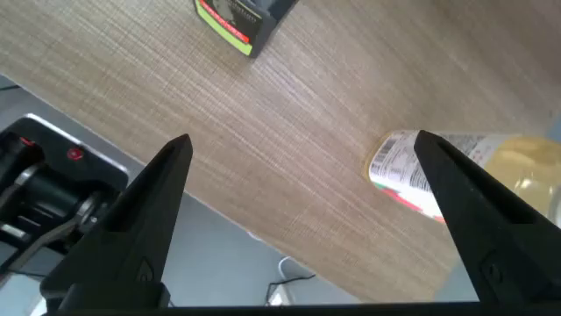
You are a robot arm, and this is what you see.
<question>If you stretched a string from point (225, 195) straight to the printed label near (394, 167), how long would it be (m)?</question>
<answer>approx 0.145 m</answer>
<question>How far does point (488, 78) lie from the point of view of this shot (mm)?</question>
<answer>Close to 294 mm.</answer>
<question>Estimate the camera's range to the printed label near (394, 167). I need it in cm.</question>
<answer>22.8 cm, roughly.</answer>
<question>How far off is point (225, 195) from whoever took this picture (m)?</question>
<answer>I'd estimate 0.255 m.</answer>
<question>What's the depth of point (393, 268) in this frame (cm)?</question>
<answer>Depth: 29.9 cm.</answer>
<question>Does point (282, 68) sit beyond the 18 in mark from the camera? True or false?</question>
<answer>false</answer>
